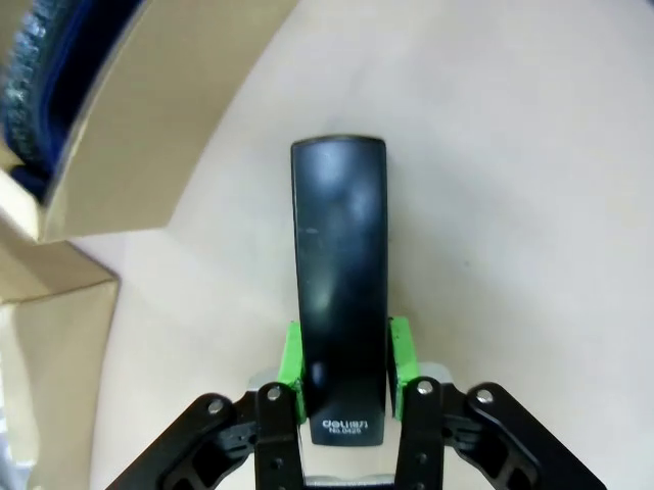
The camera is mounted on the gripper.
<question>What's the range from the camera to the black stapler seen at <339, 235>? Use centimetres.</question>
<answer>About 12.0 centimetres</answer>
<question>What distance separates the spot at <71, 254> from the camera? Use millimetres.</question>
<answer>About 181 millimetres</answer>
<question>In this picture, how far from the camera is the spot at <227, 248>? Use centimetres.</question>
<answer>About 17.8 centimetres</answer>
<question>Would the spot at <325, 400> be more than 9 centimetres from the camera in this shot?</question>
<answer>Yes</answer>
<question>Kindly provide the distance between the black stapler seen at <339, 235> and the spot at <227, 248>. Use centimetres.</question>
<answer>About 7.9 centimetres</answer>
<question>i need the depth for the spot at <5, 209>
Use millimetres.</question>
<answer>About 94 millimetres</answer>
